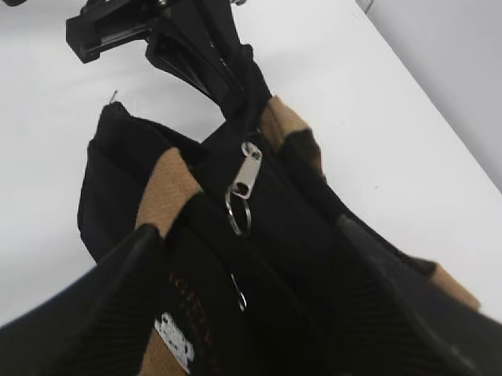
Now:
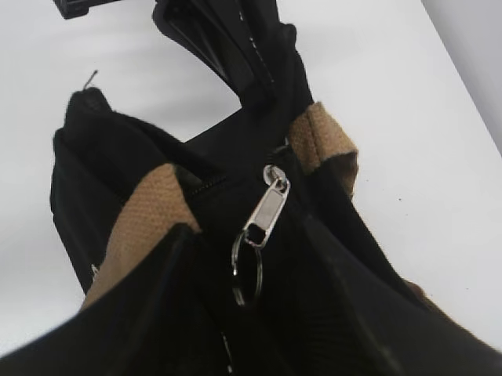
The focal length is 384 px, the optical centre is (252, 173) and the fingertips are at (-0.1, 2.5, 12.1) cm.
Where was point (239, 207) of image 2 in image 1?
[227, 172]
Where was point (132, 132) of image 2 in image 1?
[146, 128]
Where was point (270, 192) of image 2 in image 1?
[248, 160]
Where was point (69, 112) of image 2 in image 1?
[100, 122]
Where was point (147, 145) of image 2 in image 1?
[157, 137]
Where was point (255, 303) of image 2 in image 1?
[248, 233]
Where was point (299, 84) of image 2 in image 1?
[260, 87]
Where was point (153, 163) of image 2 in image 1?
[163, 149]
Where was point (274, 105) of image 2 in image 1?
[246, 107]
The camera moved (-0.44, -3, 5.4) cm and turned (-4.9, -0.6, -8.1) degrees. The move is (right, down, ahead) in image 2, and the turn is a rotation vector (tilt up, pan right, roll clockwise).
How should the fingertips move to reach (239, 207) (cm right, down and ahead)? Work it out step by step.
In image 1: (227, 172)
Lens distortion: small
With the camera's turn undone = (227, 172) rotated by (4.9, 0.6, 8.1) degrees = (234, 136)
Disparity in y = 136 - 207 = -71 px
Pixels from centre = 136 - 173 = -37 px
Depth = (focal length · move down - pixels from centre · move ahead) / disparity = (384 · (-3) - (-37) · 5.4) / (-71) = (-1152 - (-199.8)) / (-71) = -952.2 / (-71) = 13.4 cm
Right of the camera = (x - centre x) · depth / focal length = (239 - 252) · 13.4 / 384 = -0.5 cm
Down from the camera = (y - centre y) · depth / focal length = (207 - 173) · 13.4 / 384 = 1.2 cm
Offset = (right, down, depth) - fingertips = (-0.5, 1.2, 13.4) - (-0.1, 2.5, 12.1) = (-0.4, -1.3, 1.3) cm
Is that point where the fingertips would close? no
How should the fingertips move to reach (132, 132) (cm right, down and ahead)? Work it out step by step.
In image 1: (146, 128)
Lens distortion: small
With the camera's turn undone = (146, 128) rotated by (4.9, 0.6, 8.1) degrees = (159, 80)
Disparity in y = 80 - 132 = -52 px
Pixels from centre = 80 - 173 = -93 px
Depth = (focal length · move down - pixels from centre · move ahead) / disparity = (384 · (-3) - (-93) · 5.4) / (-52) = (-1152 - (-502.2)) / (-52) = -649.8 / (-52) = 12.5 cm
Right of the camera = (x - centre x) · depth / focal length = (132 - 252) · 12.5 / 384 = -3.9 cm
Down from the camera = (y - centre y) · depth / focal length = (132 - 173) · 12.5 / 384 = -1.3 cm
Offset = (right, down, depth) - fingertips = (-3.9, -1.3, 12.5) - (-0.1, 2.5, 12.1) = (-3.8, -3.8, 0.4) cm
Is that point where the fingertips would close? no
